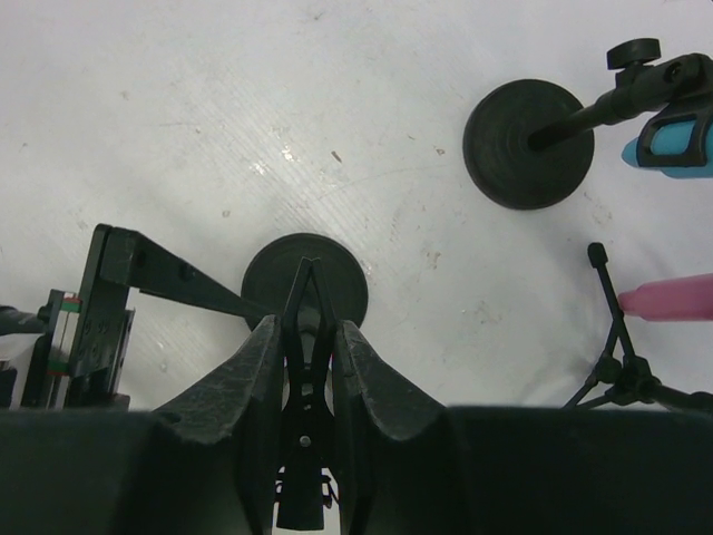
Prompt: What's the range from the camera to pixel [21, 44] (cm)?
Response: 39.8

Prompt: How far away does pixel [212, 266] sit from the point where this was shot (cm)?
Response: 42.1

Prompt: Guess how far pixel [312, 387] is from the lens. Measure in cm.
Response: 13.8

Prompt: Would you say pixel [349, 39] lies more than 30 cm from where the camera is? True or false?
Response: True.

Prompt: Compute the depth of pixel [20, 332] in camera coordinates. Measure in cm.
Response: 19.8

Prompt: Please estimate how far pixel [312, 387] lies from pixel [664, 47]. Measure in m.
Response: 0.497

